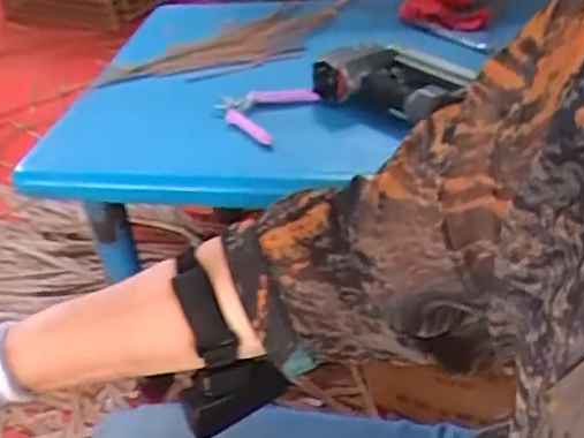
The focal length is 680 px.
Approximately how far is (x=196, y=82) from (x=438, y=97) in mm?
366

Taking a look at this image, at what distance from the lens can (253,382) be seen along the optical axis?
0.445 meters

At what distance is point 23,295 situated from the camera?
1.392 meters

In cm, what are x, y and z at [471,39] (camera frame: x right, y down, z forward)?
(25.5, -25.4, 98.4)

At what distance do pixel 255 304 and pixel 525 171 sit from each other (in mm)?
184

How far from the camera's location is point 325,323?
42.4 centimetres

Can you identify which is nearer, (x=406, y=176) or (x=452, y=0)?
(x=406, y=176)

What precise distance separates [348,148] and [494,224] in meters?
0.477

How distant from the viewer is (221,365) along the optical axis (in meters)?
0.442

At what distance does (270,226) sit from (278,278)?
0.112 feet

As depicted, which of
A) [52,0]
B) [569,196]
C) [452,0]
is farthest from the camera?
[52,0]

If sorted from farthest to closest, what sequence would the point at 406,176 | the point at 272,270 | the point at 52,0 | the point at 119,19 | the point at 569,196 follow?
the point at 52,0 → the point at 119,19 → the point at 272,270 → the point at 406,176 → the point at 569,196

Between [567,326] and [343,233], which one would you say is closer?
[567,326]

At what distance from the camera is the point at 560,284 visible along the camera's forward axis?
0.986 feet

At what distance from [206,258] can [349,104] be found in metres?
0.508

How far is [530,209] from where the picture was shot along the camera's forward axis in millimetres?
294

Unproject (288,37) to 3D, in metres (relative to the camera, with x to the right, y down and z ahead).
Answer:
(-0.006, -0.278, 1.051)

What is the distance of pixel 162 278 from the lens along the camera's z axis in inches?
16.48

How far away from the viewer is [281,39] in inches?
40.84

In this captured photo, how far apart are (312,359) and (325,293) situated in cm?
5.6

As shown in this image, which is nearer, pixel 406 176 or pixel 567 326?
pixel 567 326

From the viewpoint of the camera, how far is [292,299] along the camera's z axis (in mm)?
417

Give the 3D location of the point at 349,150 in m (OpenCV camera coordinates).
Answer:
(0.067, -0.081, 0.809)
